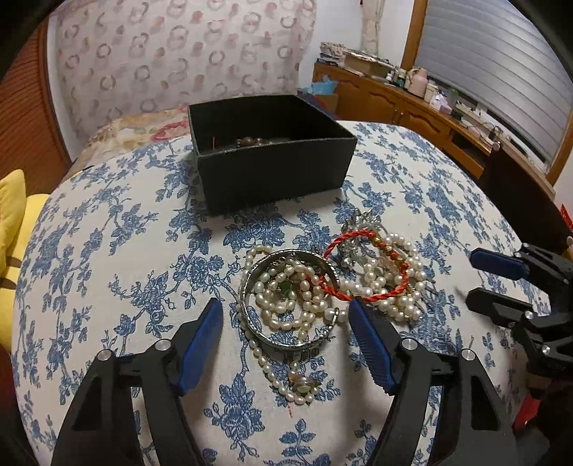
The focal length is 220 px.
Tell me how far into the scene the surface at (242, 178) sits, measured from the camera.
a: 22.7 cm
b: 14.9 cm
c: 34.7 cm
d: 9.8 cm
Answer:
b: 14.9 cm
In three-dimensional space, how far apart are the surface at (376, 173) and the surface at (266, 278)?
a: 39.4 cm
b: 18.6 cm
c: 83.6 cm
d: 8.8 cm
Answer:
b: 18.6 cm
How far back from the lens is the surface at (242, 217)?
a: 25.9 cm
b: 17.1 cm
Answer:
b: 17.1 cm
